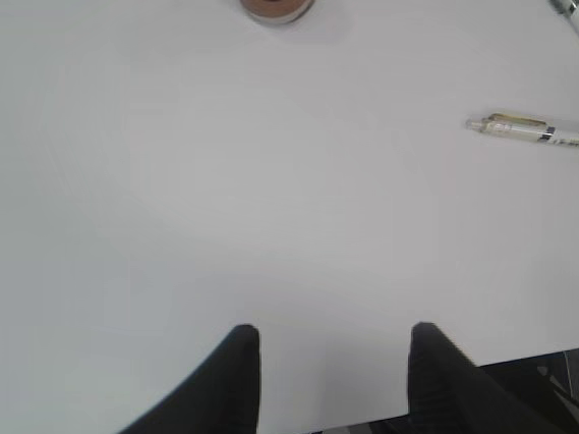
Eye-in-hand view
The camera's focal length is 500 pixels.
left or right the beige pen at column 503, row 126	Right
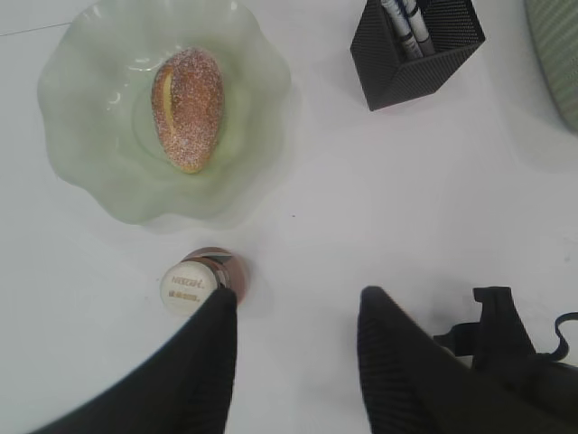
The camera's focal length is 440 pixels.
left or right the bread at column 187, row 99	Left
